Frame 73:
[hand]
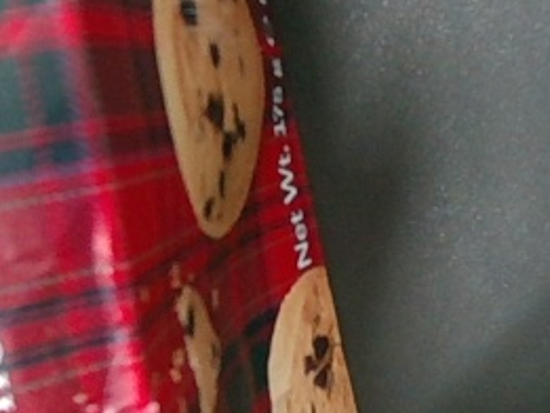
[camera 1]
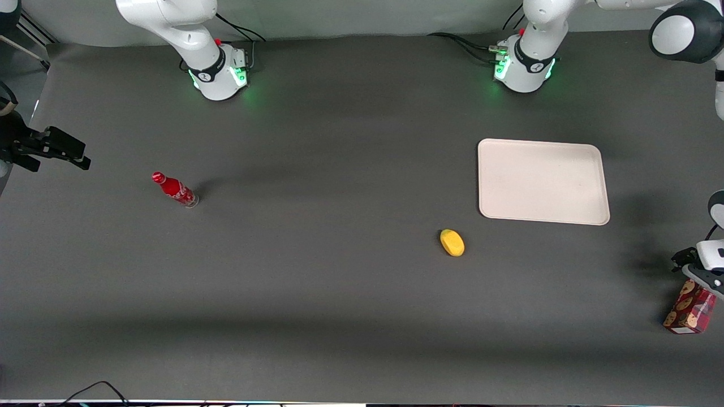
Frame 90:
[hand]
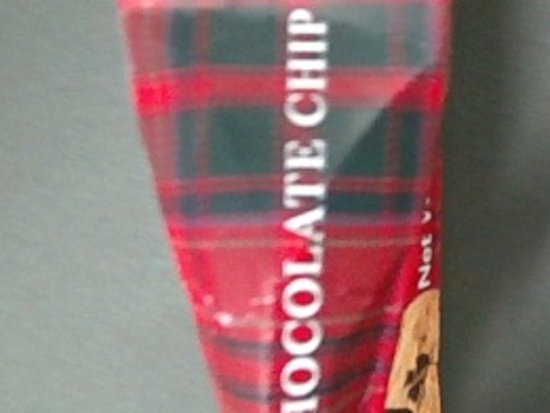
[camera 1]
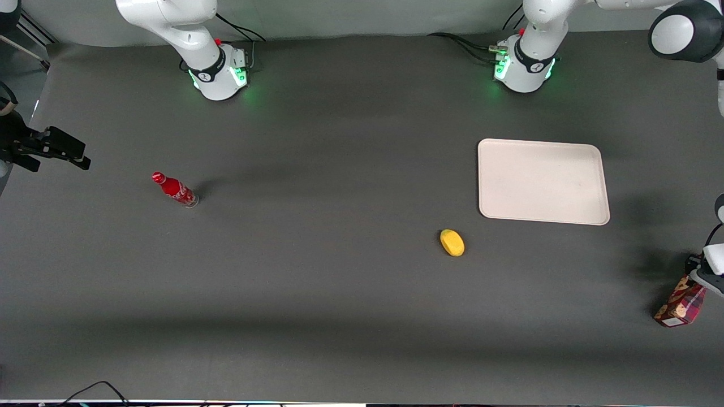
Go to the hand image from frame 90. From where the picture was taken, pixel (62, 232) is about 8.3 inches away.
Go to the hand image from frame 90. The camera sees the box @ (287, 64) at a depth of 3.0 inches.
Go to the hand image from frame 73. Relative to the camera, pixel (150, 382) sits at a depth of 3.9 inches.
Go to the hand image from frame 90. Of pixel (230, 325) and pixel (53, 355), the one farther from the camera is pixel (53, 355).
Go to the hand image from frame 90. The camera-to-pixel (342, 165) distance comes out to 3.1 inches.
